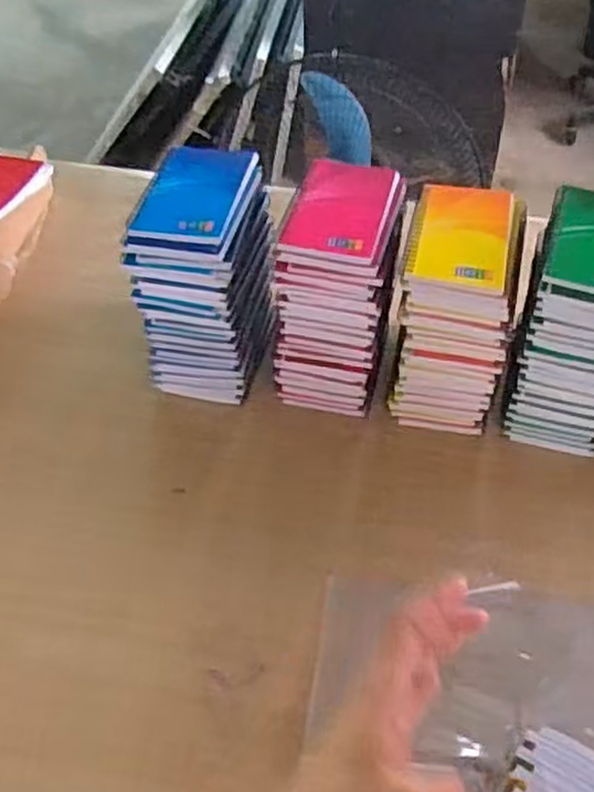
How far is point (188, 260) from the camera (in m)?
0.704
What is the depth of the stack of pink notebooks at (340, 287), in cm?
75.2
